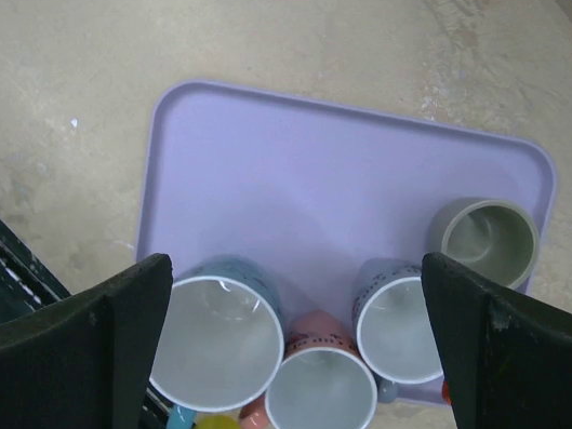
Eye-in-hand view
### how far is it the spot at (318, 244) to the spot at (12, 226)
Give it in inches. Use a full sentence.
The estimated distance from the spot at (12, 226) to the spot at (318, 244) is 9.5 inches.

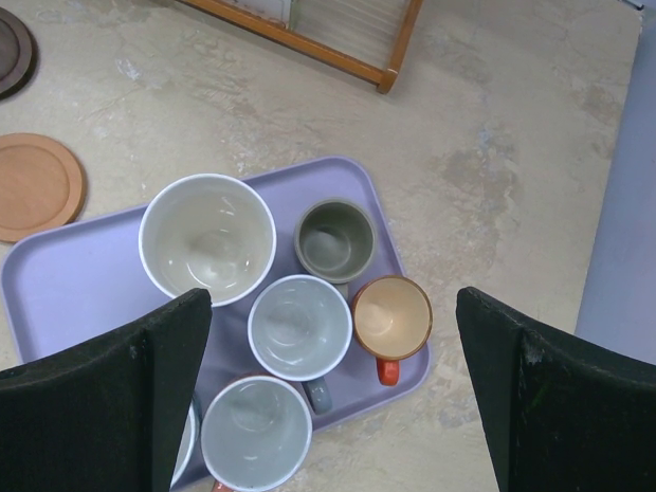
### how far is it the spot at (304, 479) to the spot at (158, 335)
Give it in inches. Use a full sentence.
The estimated distance from the spot at (158, 335) to the spot at (304, 479) is 11.5 inches.

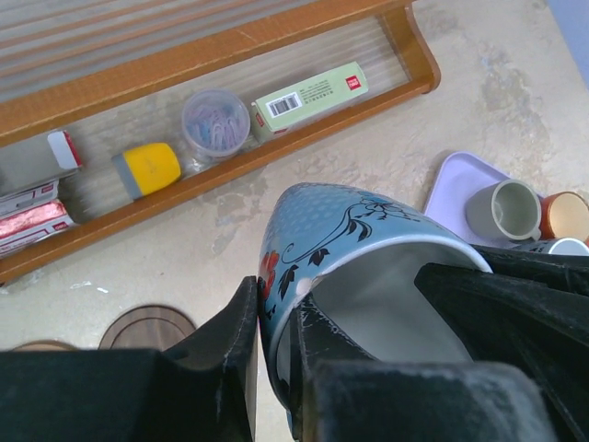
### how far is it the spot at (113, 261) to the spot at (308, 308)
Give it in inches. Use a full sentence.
The estimated distance from the spot at (308, 308) to the spot at (113, 261) is 11.4 inches.

